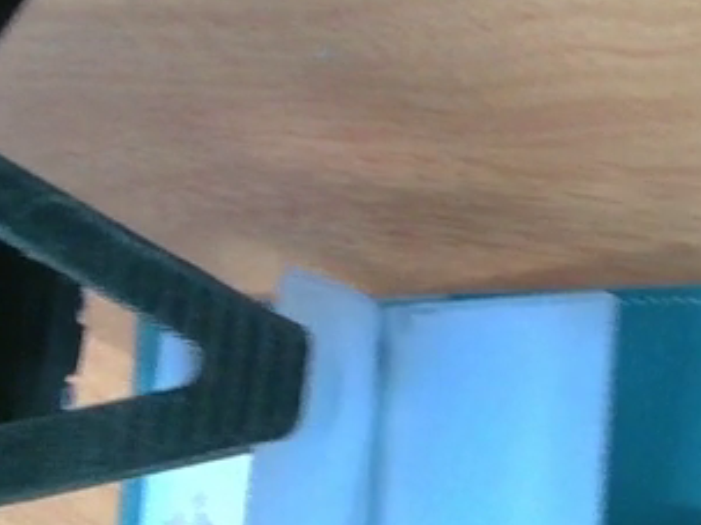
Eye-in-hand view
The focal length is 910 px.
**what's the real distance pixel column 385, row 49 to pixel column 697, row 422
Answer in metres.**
0.117 m

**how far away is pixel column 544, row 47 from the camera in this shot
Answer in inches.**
8.1 in

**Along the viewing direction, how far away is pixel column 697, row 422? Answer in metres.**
0.167 m

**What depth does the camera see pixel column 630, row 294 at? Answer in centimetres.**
18.0 cm

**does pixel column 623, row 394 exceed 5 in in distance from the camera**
Yes

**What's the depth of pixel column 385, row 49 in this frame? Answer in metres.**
0.231 m

